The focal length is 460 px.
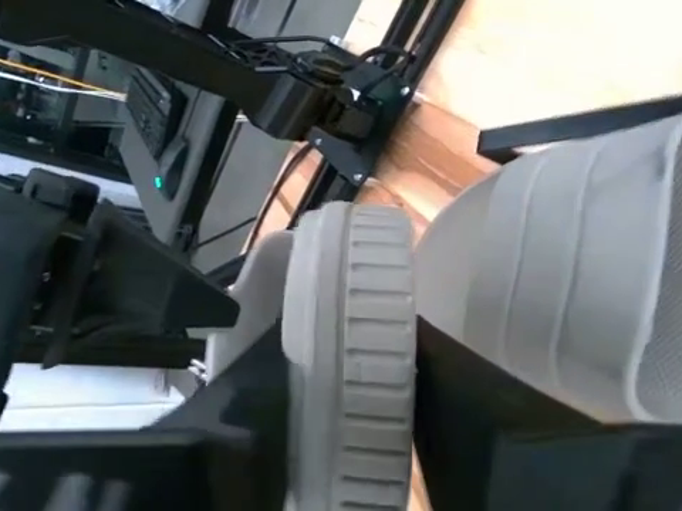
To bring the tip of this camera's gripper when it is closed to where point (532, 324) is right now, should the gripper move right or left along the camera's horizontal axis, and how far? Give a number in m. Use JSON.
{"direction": "right", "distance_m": 0.061}

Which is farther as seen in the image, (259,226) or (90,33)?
(259,226)

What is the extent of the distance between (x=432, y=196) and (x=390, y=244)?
1.312 ft

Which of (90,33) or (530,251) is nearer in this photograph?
(530,251)

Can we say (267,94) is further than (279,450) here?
Yes

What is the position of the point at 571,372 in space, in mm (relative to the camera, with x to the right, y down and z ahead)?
(71, 36, 148)

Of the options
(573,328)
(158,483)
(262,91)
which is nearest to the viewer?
(158,483)

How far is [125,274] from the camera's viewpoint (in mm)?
163

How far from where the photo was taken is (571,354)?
0.485 ft

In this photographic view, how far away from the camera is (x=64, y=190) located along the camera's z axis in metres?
0.142

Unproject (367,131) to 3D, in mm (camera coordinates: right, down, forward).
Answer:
(29, -141, 527)

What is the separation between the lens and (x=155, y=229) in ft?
3.163

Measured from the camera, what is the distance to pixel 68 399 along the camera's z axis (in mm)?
2375

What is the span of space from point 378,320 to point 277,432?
0.080ft

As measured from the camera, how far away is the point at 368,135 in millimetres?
531

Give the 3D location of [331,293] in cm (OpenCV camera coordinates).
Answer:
(-0.2, 0.6, 8.0)

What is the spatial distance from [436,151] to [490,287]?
1.074 feet

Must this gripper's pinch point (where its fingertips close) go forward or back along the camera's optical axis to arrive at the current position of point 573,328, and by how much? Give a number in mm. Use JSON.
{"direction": "forward", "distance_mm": 39}

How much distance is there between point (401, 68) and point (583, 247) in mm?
412

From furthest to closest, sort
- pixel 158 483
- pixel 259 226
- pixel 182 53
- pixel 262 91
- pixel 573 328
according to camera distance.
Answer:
pixel 259 226
pixel 262 91
pixel 182 53
pixel 573 328
pixel 158 483

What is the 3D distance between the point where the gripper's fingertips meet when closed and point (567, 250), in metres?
0.086

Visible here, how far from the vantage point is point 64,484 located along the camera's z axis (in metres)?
0.034

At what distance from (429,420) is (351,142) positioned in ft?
1.583

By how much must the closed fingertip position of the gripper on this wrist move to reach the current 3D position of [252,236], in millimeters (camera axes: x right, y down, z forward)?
(-146, -50, 625)

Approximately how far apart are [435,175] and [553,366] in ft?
1.133

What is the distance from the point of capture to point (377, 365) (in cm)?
7.7

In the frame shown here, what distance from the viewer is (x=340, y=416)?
0.248ft
